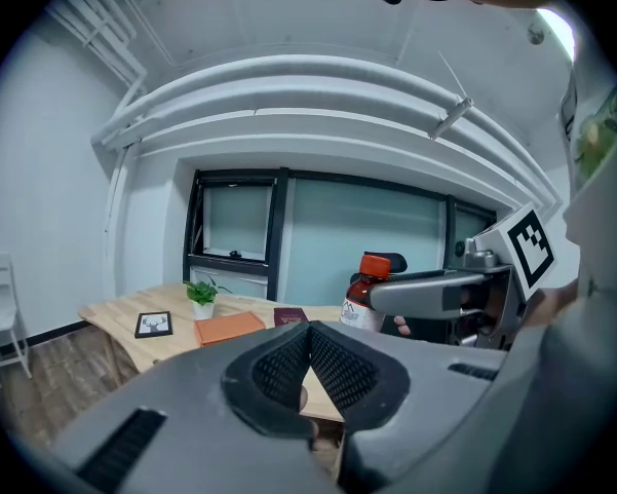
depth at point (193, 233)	133 cm
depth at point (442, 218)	133 cm
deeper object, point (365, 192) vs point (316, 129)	point (365, 192)
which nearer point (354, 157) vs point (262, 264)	point (354, 157)
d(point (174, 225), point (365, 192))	178 cm
